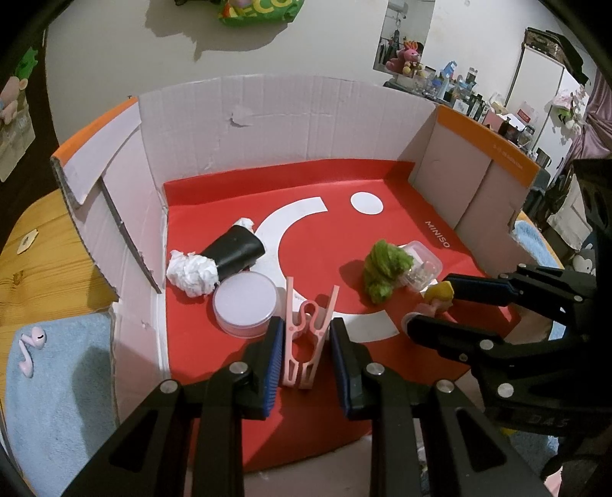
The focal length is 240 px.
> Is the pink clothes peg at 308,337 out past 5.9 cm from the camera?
Yes
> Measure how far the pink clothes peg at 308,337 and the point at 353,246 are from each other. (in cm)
8.6
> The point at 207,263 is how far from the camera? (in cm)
12.2
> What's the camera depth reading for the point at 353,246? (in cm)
17.9
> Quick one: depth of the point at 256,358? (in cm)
8.9
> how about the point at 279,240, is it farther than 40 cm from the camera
No
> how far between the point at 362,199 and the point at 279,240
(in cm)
9.7
